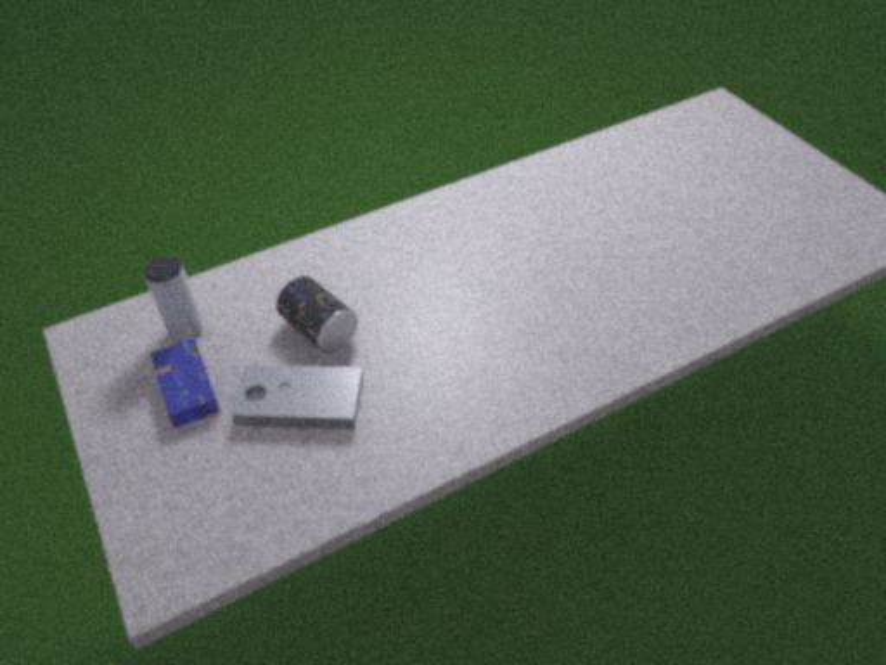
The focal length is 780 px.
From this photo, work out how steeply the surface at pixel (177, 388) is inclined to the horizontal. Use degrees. About 0°
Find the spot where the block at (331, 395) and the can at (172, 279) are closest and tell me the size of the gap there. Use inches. About 4 inches
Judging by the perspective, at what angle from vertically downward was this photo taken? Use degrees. About 42°
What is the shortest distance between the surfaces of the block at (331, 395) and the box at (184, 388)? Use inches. About 1 inch
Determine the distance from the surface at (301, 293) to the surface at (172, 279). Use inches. About 7 inches
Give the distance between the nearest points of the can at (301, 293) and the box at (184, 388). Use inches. About 5 inches
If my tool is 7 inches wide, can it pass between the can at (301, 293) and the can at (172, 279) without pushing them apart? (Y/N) N
